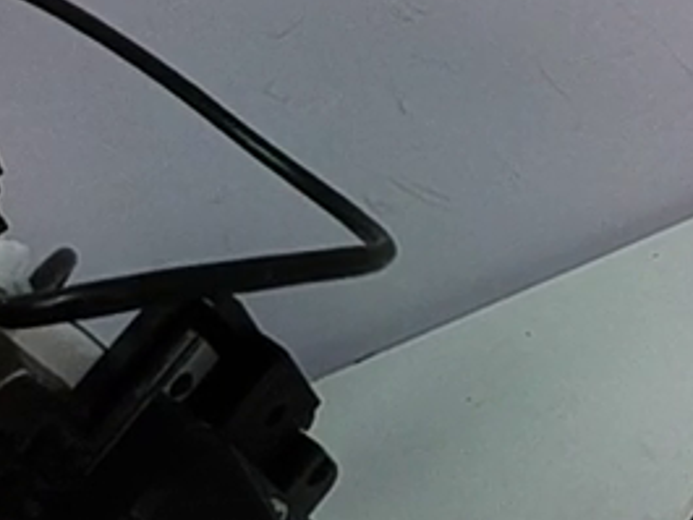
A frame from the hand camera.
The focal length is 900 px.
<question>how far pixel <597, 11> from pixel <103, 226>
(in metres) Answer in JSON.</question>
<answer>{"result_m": 0.414}</answer>
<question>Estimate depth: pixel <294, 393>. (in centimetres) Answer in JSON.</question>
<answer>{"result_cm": 19.2}</answer>
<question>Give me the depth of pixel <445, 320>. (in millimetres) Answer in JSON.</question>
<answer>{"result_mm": 762}</answer>
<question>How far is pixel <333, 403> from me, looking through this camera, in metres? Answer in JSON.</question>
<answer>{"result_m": 0.689}</answer>
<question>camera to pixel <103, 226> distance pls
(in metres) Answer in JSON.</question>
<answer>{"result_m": 0.660}</answer>
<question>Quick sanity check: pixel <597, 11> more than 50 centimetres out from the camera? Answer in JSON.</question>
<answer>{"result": true}</answer>
